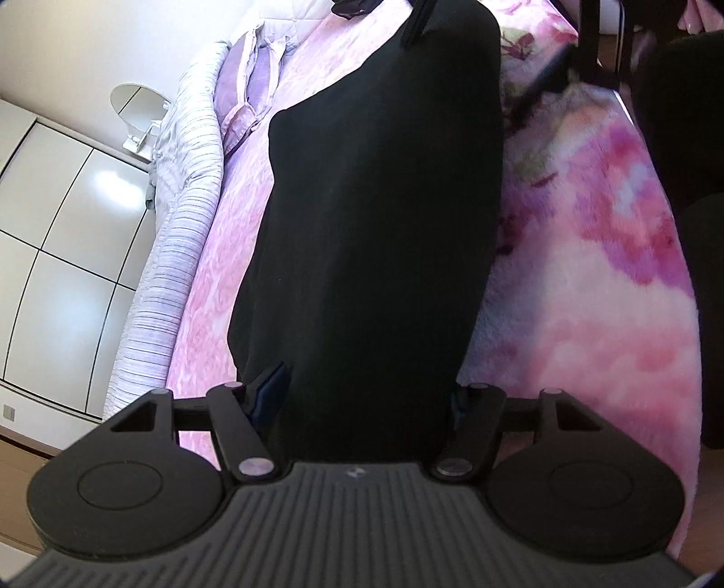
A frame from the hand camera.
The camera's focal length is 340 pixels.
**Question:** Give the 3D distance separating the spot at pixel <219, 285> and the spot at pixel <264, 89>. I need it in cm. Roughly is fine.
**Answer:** 68

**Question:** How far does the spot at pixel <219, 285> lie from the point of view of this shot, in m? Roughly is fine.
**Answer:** 0.52

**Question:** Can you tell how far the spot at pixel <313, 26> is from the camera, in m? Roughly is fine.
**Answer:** 0.86

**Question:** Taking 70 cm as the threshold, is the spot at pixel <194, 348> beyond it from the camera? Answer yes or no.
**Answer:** No

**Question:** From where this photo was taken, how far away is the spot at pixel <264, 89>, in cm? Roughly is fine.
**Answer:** 85

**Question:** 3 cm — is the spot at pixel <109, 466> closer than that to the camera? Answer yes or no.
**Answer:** No

